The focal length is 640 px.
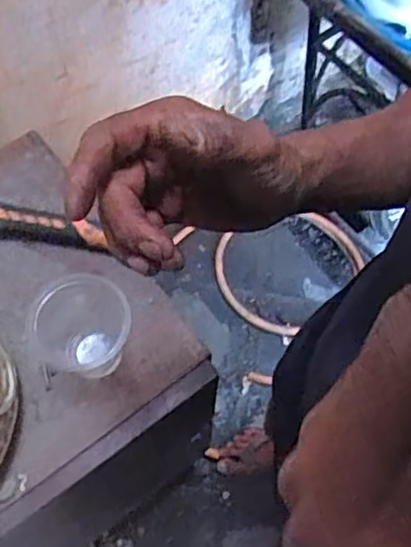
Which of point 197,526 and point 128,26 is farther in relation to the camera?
point 197,526

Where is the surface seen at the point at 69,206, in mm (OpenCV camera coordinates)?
(-65, -32, 309)

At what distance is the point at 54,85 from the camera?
114.0 cm

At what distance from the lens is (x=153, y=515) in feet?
4.467

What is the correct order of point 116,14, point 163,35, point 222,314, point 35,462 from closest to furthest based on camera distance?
point 35,462, point 116,14, point 163,35, point 222,314

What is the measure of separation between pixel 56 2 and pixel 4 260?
1.664 feet

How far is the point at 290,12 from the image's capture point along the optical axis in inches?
60.30

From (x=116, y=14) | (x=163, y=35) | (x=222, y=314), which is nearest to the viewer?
(x=116, y=14)

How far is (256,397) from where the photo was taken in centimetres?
147.2

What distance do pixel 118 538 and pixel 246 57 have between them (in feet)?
3.667

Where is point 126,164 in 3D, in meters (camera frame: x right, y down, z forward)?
(-0.041, -0.057, 0.338)

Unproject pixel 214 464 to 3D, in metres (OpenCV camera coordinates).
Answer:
(0.019, 0.418, 1.398)

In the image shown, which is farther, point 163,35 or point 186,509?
point 186,509

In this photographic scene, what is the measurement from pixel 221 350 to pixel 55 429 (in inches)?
34.62

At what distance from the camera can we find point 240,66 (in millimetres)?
1524

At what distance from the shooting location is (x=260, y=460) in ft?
4.547

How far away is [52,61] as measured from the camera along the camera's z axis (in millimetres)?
1096

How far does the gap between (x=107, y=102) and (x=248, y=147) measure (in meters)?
1.008

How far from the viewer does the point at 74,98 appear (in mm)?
1192

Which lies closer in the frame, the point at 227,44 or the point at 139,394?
the point at 139,394

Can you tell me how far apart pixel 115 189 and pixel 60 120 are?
928 millimetres

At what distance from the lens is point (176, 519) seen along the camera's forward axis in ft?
4.477

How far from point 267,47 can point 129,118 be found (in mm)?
1341
